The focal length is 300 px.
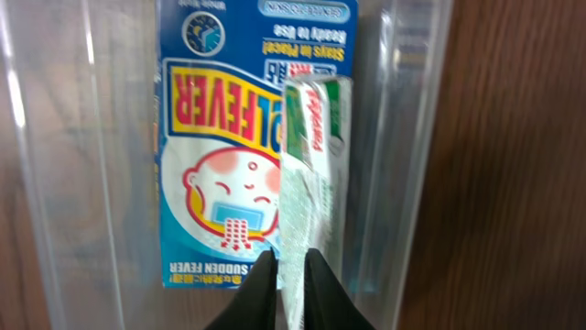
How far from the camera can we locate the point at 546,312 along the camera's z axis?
9.31 inches

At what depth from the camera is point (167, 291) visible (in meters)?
0.225

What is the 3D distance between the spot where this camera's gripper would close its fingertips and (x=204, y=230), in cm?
9.7

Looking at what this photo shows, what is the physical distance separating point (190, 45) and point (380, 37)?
0.368ft

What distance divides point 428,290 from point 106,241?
0.244 metres

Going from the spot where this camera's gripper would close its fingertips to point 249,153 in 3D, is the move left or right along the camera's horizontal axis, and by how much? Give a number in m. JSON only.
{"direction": "left", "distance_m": 0.023}

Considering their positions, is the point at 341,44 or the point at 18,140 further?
the point at 18,140

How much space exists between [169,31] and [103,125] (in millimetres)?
85

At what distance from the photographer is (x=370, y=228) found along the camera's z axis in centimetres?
21.5

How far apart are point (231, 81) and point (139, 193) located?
0.109m

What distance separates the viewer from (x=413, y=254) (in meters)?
0.221

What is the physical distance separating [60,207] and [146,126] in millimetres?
88

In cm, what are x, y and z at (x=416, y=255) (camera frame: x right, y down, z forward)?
(9.4, 6.8, 22.1)

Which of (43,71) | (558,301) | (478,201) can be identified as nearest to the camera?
(43,71)

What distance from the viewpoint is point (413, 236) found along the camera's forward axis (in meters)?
0.217

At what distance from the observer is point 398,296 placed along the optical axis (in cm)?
23.0

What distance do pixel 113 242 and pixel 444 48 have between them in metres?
0.261

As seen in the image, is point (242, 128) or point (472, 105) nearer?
point (242, 128)

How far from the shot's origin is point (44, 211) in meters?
0.207

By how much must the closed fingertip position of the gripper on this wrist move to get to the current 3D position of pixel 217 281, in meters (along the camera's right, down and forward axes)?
(-0.045, 0.039, 0.090)

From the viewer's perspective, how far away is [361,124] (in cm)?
19.6

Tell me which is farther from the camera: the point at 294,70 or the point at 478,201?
the point at 478,201

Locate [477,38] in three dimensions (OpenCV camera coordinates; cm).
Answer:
(11.7, -7.8, 18.4)

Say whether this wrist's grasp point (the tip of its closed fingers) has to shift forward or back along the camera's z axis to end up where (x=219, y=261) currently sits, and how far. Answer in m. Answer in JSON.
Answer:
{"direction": "forward", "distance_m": 0.088}

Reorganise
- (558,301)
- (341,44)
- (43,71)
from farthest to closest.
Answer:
(558,301), (43,71), (341,44)

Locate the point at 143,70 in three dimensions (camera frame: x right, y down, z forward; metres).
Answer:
(-0.092, -0.058, 0.185)

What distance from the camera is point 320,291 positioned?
0.067 metres
